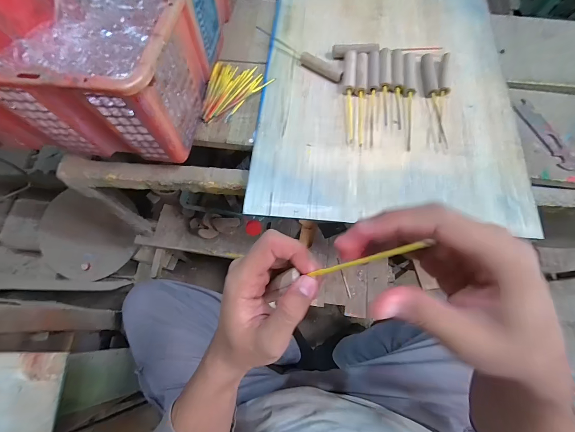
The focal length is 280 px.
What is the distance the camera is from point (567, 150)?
1.394ft

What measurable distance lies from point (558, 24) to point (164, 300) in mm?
912

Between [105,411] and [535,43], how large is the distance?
3.504 feet

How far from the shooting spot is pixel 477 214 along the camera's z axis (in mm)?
378

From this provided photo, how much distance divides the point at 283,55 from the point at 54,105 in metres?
0.350

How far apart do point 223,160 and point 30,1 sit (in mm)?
461

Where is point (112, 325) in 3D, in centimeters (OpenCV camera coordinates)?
(-43.4, 26.9, 69.4)

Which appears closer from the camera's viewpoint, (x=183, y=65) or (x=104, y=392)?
(x=183, y=65)

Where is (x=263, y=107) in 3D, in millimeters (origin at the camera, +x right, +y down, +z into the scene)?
(-39, -177, 460)

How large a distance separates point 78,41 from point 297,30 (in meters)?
0.398

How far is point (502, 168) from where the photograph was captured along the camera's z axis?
16.01 inches

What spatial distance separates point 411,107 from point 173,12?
353mm

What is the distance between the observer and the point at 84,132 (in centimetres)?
38.2

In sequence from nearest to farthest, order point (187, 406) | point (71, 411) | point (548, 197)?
point (187, 406) < point (548, 197) < point (71, 411)

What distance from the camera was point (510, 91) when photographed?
1.558 feet

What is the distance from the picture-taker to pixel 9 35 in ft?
1.467

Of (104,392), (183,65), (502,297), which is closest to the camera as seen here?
(502,297)

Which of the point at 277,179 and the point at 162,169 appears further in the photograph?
the point at 162,169

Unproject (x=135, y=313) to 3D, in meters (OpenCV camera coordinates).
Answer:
(-0.292, 0.186, 0.540)

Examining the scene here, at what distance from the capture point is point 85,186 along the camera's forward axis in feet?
1.597

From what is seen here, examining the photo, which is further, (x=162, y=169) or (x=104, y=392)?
(x=104, y=392)

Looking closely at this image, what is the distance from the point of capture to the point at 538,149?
1.405 ft

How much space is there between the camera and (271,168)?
1.367ft
